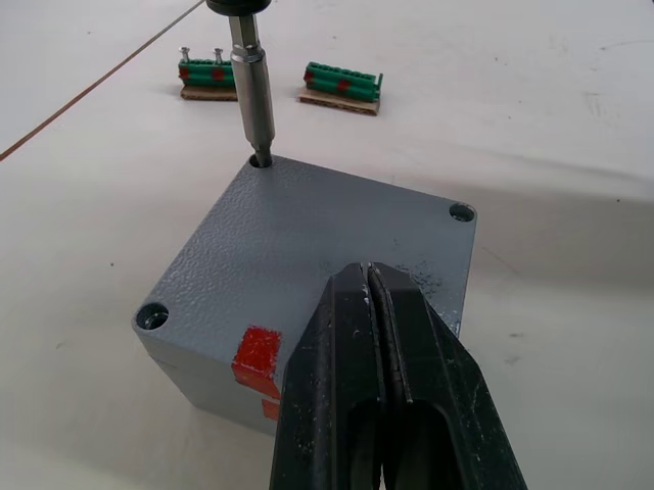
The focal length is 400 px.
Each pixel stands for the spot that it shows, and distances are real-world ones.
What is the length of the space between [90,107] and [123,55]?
0.06 meters

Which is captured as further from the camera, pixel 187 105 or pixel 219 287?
pixel 187 105

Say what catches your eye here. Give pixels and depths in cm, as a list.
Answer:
- lid (306, 246): 11.7 cm

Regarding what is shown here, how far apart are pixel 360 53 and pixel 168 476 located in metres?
0.28

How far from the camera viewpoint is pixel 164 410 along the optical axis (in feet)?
0.45

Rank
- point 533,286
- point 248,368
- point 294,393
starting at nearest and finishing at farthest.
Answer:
point 294,393 → point 248,368 → point 533,286

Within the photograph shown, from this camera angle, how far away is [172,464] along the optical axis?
4.99 inches

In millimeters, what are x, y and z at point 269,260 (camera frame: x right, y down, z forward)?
(-17, 4, 114)

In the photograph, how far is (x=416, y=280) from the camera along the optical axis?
0.362 ft

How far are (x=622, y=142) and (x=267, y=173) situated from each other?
236 millimetres

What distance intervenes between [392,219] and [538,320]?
8.7 centimetres

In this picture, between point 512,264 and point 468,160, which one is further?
point 468,160

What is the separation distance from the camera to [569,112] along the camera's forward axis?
0.27 m

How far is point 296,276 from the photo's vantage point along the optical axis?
0.364 ft

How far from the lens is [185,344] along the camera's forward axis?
97 millimetres

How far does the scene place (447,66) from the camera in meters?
0.29

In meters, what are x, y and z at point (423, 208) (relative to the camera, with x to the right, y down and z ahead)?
(0.030, -0.012, 0.129)

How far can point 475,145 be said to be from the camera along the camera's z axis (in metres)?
0.24
